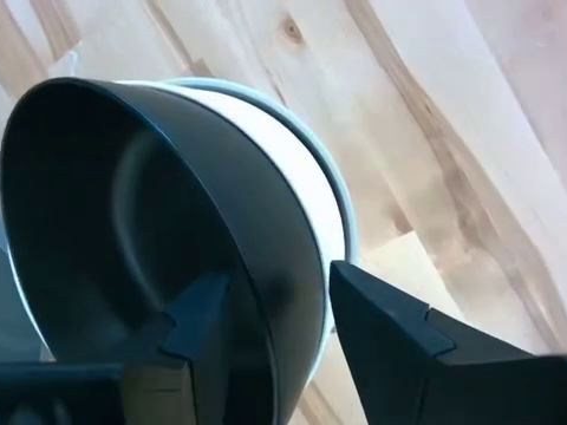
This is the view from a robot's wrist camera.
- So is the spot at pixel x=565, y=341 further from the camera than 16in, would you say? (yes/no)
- No.
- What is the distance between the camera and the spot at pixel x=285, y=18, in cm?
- Looks like 25.0cm.
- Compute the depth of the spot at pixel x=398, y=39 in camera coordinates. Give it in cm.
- Close to 24.4cm.
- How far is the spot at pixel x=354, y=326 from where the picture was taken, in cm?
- Maybe 9.1cm.
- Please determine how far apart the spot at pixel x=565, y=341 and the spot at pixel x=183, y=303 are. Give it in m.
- 0.290m or so.
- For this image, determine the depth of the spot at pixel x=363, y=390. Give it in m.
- That's 0.087m.
